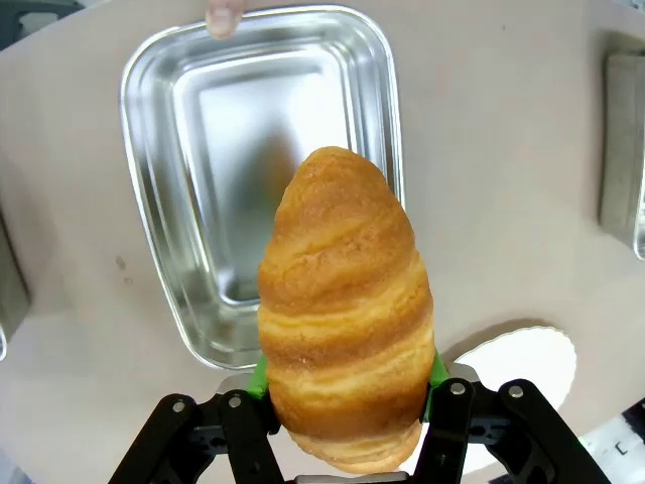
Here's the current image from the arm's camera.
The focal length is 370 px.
Let me know the depth of the surface at <365, 359>.
From where the picture was taken, the surface at <365, 359> is about 9.7cm away.
Distance of the surface at <556, 349> relative to the surface at <526, 316>?
Measured in 3D, the distance from the surface at <526, 316> to the surface at <556, 349> is 6.3cm.
Distance of the surface at <556, 349> from the lens?
The camera is separated from the surface at <556, 349> by 30.5cm.
Find the real distance, not the image one, between the surface at <493, 139> and the surface at <365, 359>.
The estimated distance from the surface at <365, 359> to the surface at <493, 139> is 20.0cm.
Which object lies further away from the lens, the surface at <158, 332> or the surface at <526, 316>?
As for the surface at <158, 332> and the surface at <526, 316>, the farther away is the surface at <526, 316>.
Which is more close to camera, the surface at <426, 347> or the surface at <21, 265>?
Of the surface at <426, 347> and the surface at <21, 265>, the camera is closer to the surface at <426, 347>.
